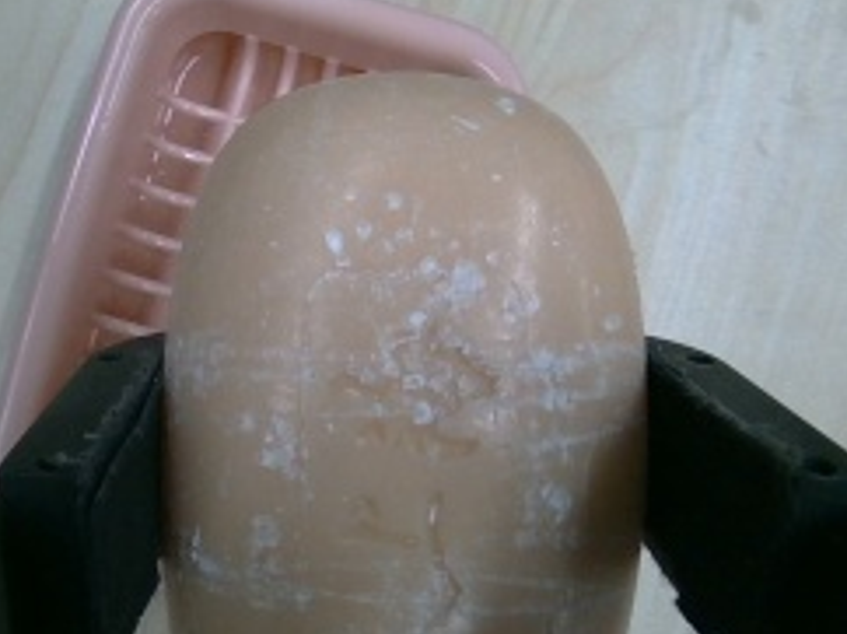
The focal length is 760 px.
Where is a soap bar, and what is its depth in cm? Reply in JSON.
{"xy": [404, 355], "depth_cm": 7.6}
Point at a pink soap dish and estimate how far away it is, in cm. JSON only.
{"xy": [232, 33], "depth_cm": 16.3}
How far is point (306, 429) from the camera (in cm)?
7.6
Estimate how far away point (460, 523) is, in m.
0.076
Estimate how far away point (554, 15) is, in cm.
17.9
